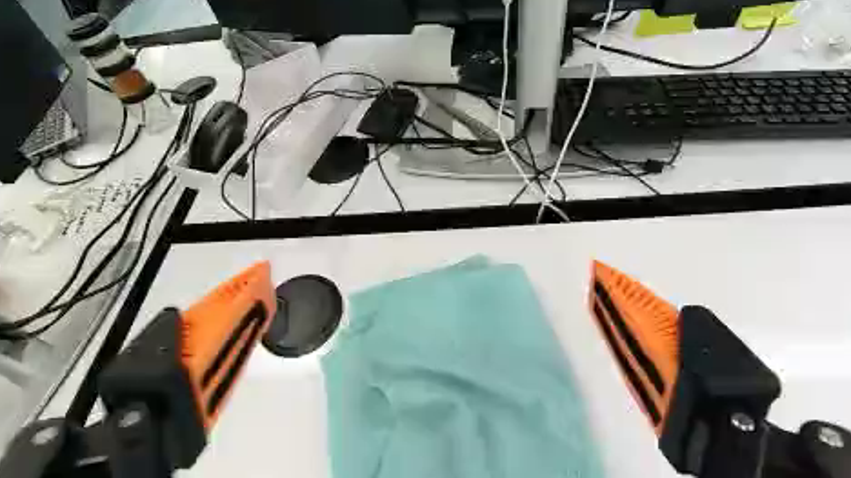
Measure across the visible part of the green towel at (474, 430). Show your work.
Actual size ≈ 19.8 cm
Endpoints: (333, 471), (579, 400)
Apparent size = √((579 - 333)² + (471 - 400)²) = 256 px
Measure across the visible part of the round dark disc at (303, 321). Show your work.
Actual size ≈ 7.9 cm
Endpoints: (293, 356), (316, 277)
Apparent size = √((316 - 293)² + (356 - 277)²) = 82 px
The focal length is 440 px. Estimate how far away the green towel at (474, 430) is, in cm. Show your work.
Distance = focal length · actual size / apparent size = 440 · 19.8 / 256 = 34.0 cm
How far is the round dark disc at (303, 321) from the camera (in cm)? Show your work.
Distance = focal length · actual size / apparent size = 440 · 7.9 / 82 = 42.4 cm
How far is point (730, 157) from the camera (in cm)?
49.8
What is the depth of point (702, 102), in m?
0.53
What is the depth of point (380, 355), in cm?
37.9
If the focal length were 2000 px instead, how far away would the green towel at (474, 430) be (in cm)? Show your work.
Distance = focal length · actual size / apparent size = 2000 · 19.8 / 256 = 154.7 cm
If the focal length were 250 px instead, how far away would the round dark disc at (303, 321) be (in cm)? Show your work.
Distance = focal length · actual size / apparent size = 250 · 7.9 / 82 = 24.1 cm
